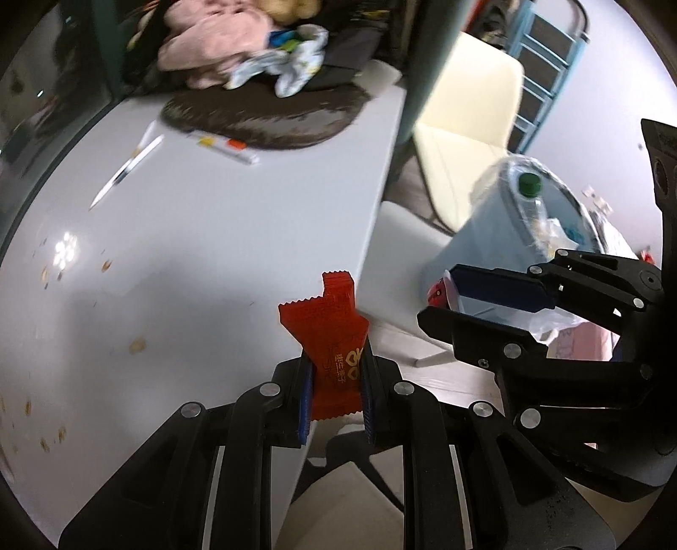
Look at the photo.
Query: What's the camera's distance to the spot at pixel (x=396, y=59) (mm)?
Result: 387 millimetres.
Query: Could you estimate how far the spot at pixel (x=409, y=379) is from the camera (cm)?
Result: 83.1 centimetres.
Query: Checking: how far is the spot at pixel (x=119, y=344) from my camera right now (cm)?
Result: 22.0 centimetres.
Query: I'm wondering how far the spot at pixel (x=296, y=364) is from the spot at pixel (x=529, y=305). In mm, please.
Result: 109 millimetres.
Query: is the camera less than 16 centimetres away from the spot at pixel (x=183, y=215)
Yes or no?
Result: No.
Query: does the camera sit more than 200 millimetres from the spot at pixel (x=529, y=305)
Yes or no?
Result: No.
